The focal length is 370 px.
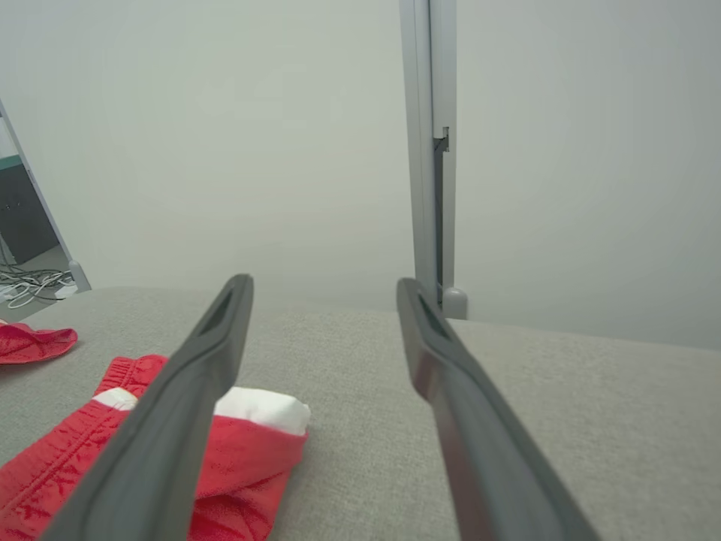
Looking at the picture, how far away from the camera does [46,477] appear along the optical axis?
141mm

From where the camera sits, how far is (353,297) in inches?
27.38

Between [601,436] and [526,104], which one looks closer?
[601,436]

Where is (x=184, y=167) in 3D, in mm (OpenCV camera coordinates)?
(-353, -206, 702)

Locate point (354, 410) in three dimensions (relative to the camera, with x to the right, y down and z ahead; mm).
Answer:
(-5, 97, 256)

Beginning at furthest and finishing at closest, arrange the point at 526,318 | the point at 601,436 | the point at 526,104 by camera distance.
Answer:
the point at 526,318, the point at 526,104, the point at 601,436

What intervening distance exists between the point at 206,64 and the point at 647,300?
763 millimetres

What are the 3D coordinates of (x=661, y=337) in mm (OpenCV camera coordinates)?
(423, 95, 541)

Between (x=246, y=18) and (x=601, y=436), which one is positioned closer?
(x=601, y=436)

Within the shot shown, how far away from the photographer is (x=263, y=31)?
54.0 cm

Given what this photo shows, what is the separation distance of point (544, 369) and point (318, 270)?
47.3cm

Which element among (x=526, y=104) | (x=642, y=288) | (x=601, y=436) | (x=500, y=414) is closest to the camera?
(x=500, y=414)

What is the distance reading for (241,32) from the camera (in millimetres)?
551

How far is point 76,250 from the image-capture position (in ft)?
3.146

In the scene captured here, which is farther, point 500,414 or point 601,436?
point 601,436

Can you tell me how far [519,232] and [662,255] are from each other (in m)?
0.173

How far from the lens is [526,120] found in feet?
1.590

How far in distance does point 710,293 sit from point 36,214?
7.608 ft

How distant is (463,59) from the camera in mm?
479

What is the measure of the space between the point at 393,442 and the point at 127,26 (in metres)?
0.801

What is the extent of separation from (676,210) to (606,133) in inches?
5.08

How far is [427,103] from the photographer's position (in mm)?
521

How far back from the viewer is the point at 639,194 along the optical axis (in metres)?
0.477
